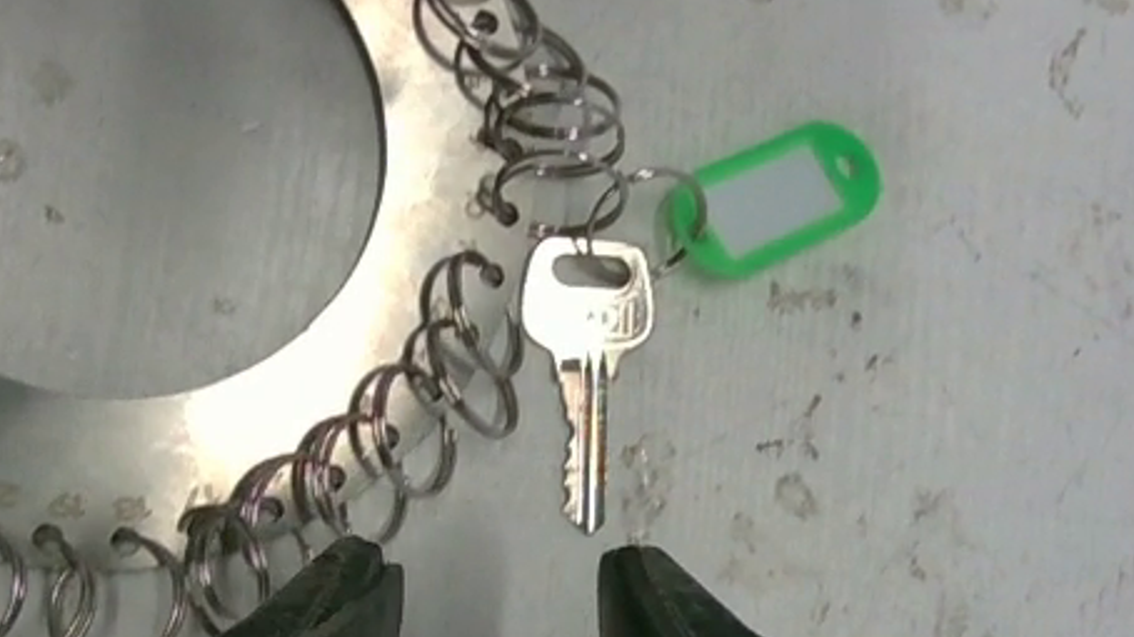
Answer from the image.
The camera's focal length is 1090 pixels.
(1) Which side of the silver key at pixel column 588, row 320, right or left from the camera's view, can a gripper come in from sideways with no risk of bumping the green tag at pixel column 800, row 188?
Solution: left
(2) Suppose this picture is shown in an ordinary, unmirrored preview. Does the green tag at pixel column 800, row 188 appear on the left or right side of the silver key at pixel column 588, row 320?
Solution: right
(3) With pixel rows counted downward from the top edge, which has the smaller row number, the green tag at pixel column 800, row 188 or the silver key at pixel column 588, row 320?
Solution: the green tag
